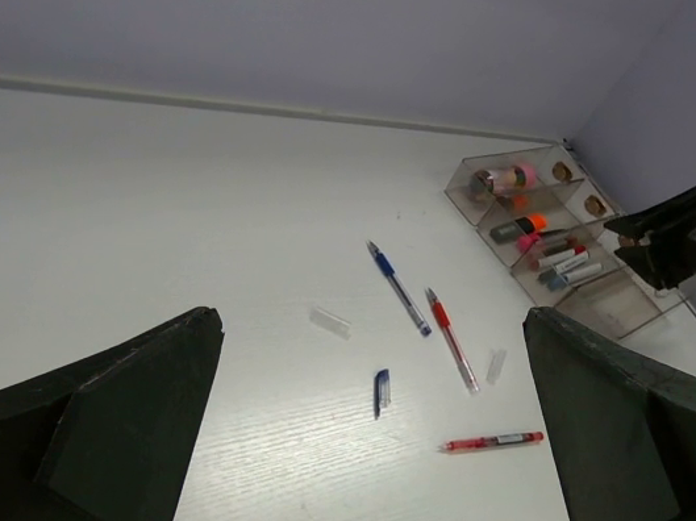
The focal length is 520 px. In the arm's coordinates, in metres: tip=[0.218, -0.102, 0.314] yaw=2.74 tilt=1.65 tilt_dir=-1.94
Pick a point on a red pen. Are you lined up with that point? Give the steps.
Red pen: pixel (442, 319)
Going straight down, the gripper lands: below the image
Error right in the image: about 0.182 m
Error up in the image: about 0.262 m
Image right, in the arm's axes = (cos(yaw), sin(yaw)) = (cos(2.74), sin(2.74)) = (-0.920, 0.391)
Image up, in the arm's axes = (-sin(yaw), cos(yaw)) = (-0.391, -0.920)
Move = error right * image right + error up * image up = 0.182 * (-0.920, 0.391) + 0.262 * (-0.391, -0.920) = (-0.270, -0.170) m
Target = tip + move = (0.218, -0.102) + (-0.270, -0.170) = (-0.052, -0.272) m
Distance to move = sqrt((-0.270)^2 + (-0.170)^2) = 0.319 m
Lined up (within 0.02 m)? 0.319 >= 0.02, so no
